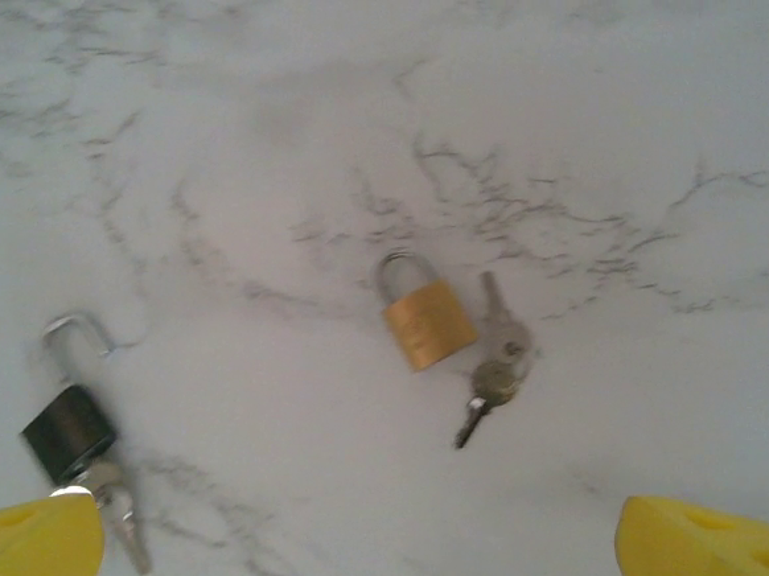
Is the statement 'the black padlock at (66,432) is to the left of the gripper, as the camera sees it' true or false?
True.
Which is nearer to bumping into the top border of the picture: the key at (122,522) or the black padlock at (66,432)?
The black padlock.
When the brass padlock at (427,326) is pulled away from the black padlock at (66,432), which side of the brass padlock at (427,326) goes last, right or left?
Left.
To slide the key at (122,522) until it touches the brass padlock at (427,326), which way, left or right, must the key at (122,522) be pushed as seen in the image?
Right.
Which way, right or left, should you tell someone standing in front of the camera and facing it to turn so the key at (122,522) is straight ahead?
Right.
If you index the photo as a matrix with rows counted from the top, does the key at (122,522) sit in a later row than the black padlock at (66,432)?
Yes.
